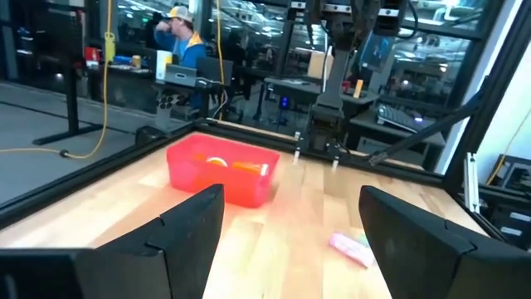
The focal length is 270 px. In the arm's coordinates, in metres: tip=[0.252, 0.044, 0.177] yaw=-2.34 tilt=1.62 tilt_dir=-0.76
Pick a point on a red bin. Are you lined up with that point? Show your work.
Red bin: at (222, 173)
Spot straight below the gripper: below the picture
Gap right in the picture ≈ -0.058 m
Gap up in the picture ≈ 0.303 m
Picture right, in the arm's axes = (cos(yaw), sin(yaw)) = (cos(-2.34), sin(-2.34)) = (-0.696, -0.718)
Picture up, in the arm's axes = (-sin(yaw), cos(yaw)) = (0.718, -0.696)
Move = gap right × picture right + gap up × picture up = -0.058 × (-0.696, -0.718) + 0.303 × (0.718, -0.696) = (0.258, -0.169) m
Goal = tip + move = (0.252, 0.044) + (0.258, -0.169) = (0.510, -0.125) m
Length of the move = √(0.258² + (-0.169)²) = 0.308 m
Lined up (within 0.02 m)? 0.308 ≥ 0.02, so no
